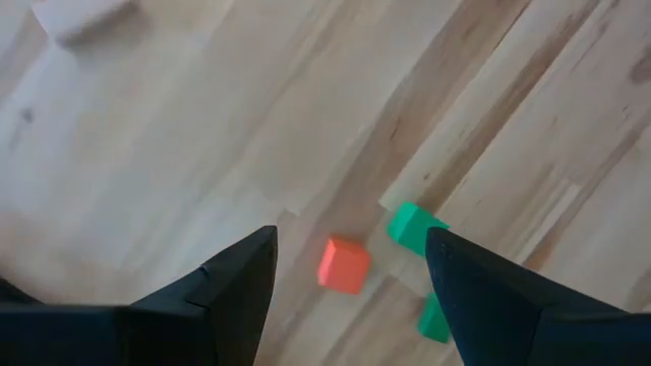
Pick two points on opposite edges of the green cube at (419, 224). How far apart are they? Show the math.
Physical size ≈ 3.0 cm
Edge pixels: (405, 246), (428, 211)
Size in pixels = √((428 - 405)² + (246 - 211)²) = 42 px
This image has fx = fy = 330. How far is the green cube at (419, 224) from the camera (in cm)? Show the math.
Distance from the camera = focal length · physical size / size in pixels = 330 · 3.0 / 42 = 23.6 cm
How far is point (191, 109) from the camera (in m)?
0.250
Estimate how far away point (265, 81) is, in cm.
25.2
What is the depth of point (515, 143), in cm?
26.9
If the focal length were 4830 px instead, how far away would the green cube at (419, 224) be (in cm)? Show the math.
Distance from the camera = focal length · physical size / size in pixels = 4830 · 3.0 / 42 = 345.0 cm
